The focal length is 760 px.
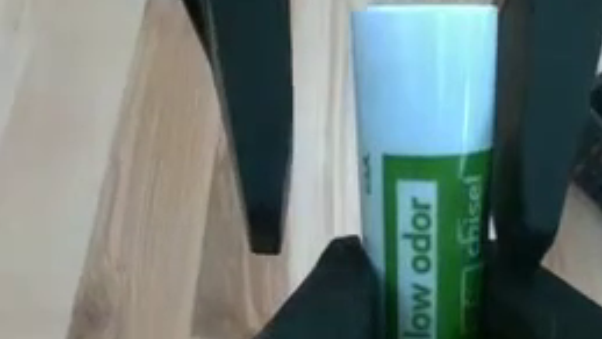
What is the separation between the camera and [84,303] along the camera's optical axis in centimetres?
28.9

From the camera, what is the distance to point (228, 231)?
31.5 cm

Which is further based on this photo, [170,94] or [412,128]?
[170,94]

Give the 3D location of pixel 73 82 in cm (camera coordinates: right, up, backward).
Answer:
(-10.1, 3.9, -34.2)

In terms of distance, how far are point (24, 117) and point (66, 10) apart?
0.06m

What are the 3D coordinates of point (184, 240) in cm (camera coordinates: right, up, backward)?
(-4.6, -2.8, -31.0)

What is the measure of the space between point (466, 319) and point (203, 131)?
10.10 inches

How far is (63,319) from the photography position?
284mm

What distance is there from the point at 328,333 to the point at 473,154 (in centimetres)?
2.9

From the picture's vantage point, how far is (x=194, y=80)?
0.35m

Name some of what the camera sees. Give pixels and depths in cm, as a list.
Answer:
- green marker [424, 272]: 9.2 cm

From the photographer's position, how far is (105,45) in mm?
356

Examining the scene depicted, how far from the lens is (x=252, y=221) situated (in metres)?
0.09

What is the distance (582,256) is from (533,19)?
0.27m

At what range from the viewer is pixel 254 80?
0.09 metres

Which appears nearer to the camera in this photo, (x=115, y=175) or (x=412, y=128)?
(x=412, y=128)

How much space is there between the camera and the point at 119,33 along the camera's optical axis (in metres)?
0.36

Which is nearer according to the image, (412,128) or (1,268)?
(412,128)
